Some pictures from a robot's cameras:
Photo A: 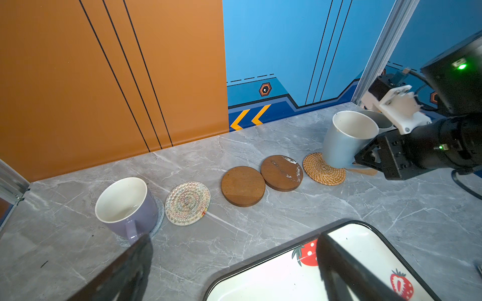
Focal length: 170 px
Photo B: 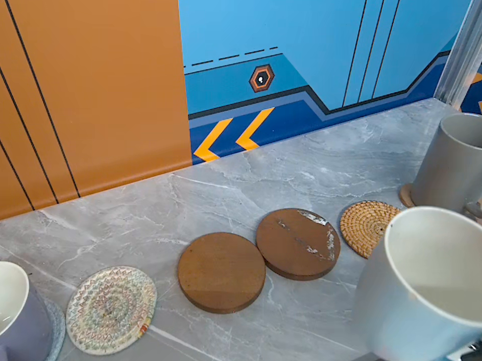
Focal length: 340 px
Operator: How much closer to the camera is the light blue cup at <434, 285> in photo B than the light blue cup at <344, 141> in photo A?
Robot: 0.057 metres
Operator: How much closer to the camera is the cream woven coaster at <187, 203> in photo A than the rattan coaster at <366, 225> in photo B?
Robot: 0.081 metres
